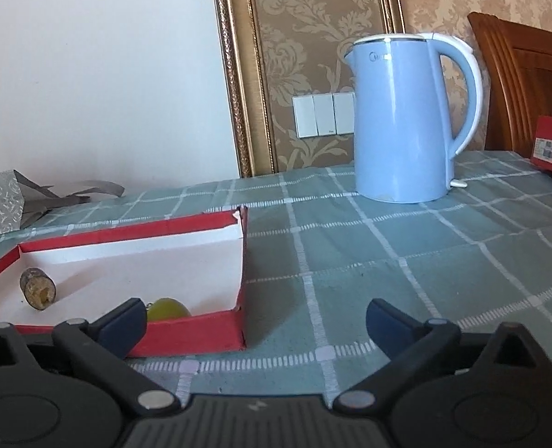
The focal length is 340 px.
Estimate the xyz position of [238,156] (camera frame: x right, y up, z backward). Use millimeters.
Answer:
(-79, 144, -717)

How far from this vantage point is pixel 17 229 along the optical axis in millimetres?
501

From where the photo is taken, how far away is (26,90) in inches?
27.43

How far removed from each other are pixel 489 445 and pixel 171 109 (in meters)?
0.838

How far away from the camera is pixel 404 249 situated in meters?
0.331

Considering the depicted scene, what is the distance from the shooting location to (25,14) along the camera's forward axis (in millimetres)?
618

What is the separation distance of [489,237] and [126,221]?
0.503 meters

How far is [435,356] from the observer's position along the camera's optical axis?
72mm

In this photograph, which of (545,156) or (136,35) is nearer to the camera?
(545,156)

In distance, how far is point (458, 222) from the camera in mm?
368

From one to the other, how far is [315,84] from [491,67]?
46.3cm

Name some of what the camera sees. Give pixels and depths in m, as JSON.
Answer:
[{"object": "teal checked tabletop", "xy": [428, 277], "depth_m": 0.276}, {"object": "small green round fruit", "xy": [169, 310], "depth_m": 0.222}]

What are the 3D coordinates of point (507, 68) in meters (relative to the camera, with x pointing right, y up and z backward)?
(0.583, 0.380, -0.645)

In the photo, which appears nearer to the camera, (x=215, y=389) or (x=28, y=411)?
(x=28, y=411)

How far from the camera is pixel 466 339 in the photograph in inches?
3.18

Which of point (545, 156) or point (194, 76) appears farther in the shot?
point (194, 76)

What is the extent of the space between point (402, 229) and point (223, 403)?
0.354m

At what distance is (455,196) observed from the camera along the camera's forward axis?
17.51 inches
